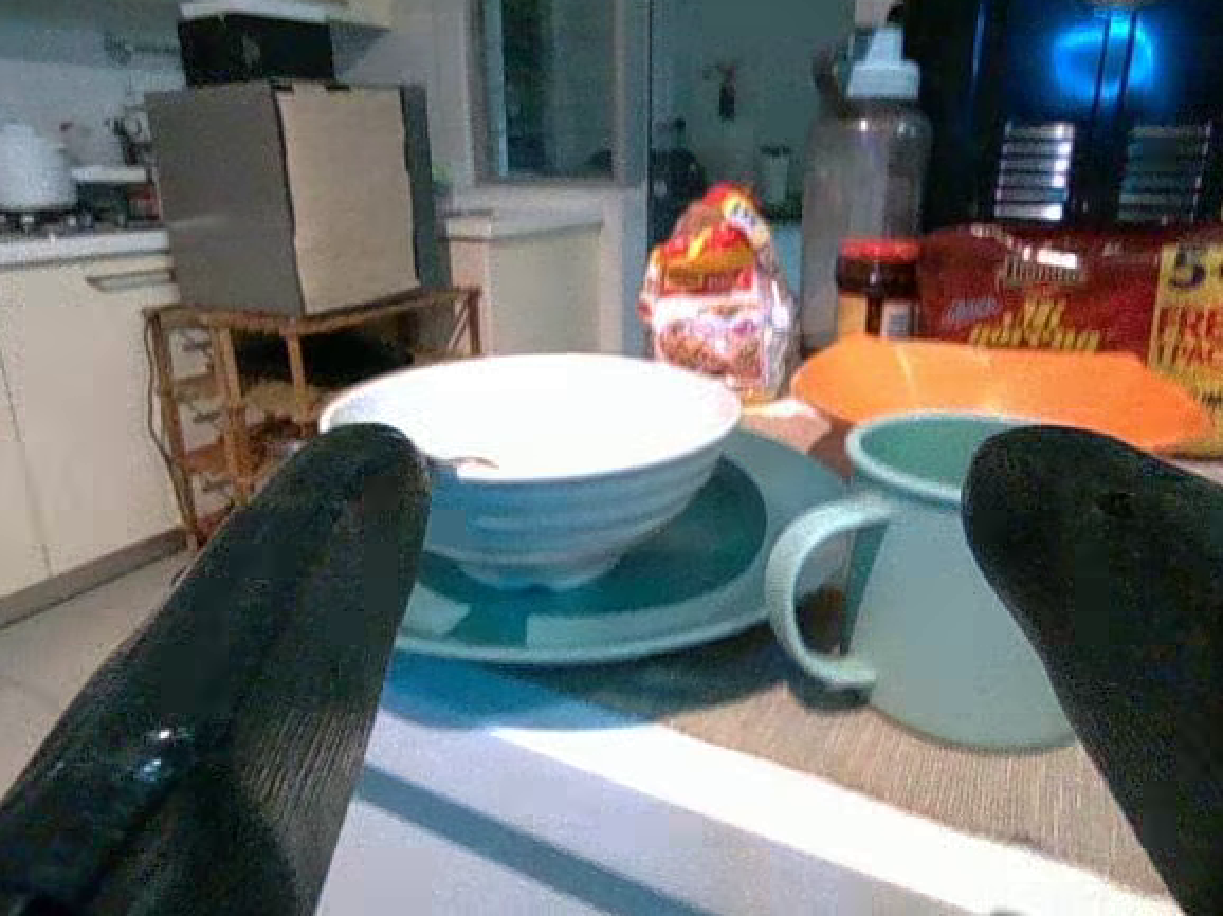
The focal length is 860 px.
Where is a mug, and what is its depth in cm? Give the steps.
Location: (942, 661)
Endpoints: (882, 420), (930, 736)
Apparent size = sqrt((930 - 882)^2 + (736 - 420)^2) = 320 px
Actual size ≈ 9.6 cm
Distance = focal length * actual size / apparent size = 860 * 9.6 / 320 = 25.8 cm
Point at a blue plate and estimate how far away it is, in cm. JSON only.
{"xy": [684, 589], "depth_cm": 31.7}
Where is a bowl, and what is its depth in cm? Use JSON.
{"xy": [862, 377], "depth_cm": 47.7}
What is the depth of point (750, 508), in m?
0.365
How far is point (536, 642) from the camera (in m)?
0.288
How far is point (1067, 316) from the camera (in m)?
0.483
